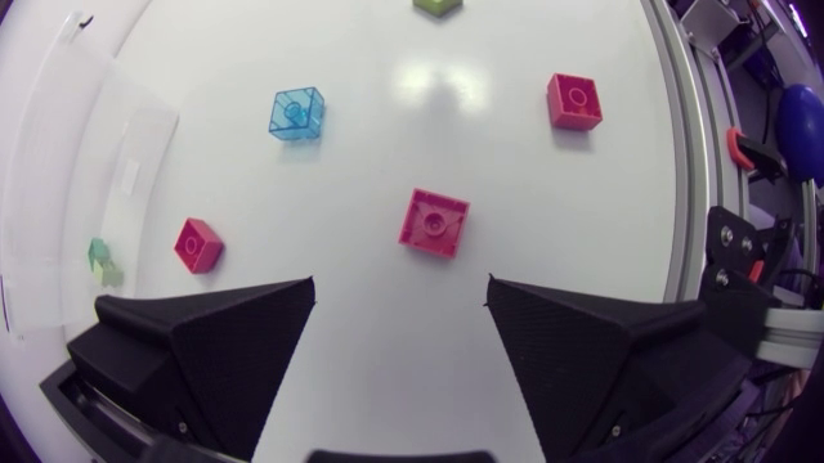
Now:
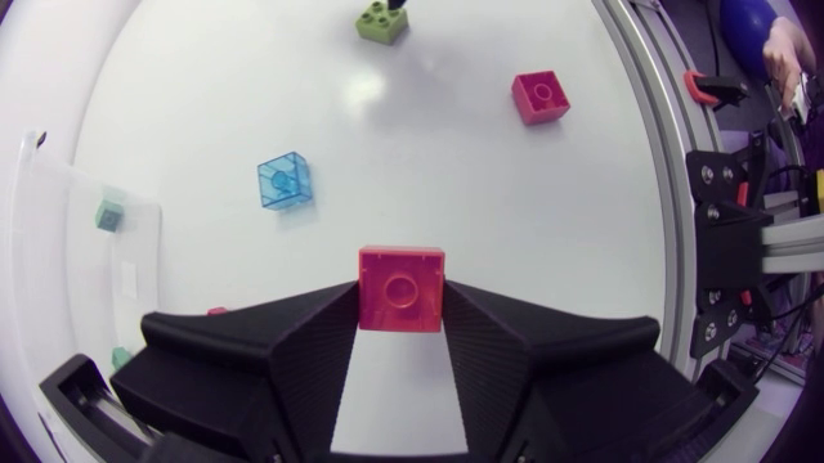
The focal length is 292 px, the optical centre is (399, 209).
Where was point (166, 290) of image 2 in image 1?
[159, 193]
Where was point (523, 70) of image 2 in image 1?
[563, 70]
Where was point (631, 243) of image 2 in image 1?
[631, 281]
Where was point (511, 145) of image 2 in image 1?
[533, 140]
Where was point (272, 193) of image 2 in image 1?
[281, 121]
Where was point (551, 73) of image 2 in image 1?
[591, 82]
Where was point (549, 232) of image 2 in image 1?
[548, 238]
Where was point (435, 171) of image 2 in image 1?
[448, 142]
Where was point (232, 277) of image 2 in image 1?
[221, 194]
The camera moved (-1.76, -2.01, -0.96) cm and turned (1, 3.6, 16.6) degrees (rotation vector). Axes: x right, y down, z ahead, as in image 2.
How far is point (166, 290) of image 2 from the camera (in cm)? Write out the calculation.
Same point in image 1: (159, 193)
Lens distortion: too large to triangulate
Depth by eye ≈ 21.3 cm
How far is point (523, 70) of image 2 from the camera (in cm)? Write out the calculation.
Same point in image 1: (563, 70)
Lens distortion: too large to triangulate
Depth by eye ≈ 19.9 cm
